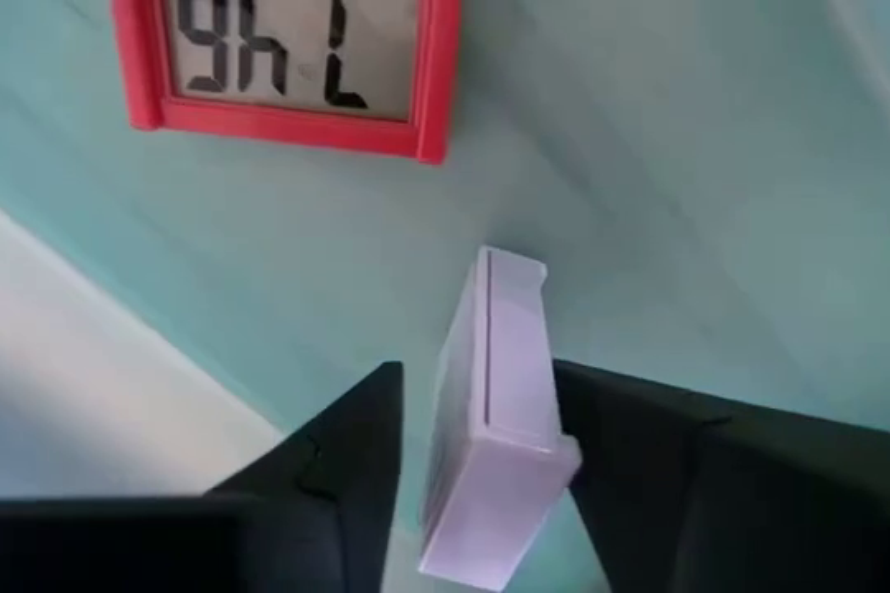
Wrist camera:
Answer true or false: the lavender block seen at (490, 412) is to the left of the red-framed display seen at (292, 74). False
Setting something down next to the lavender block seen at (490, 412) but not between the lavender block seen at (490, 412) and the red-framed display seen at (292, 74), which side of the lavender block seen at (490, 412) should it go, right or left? Right
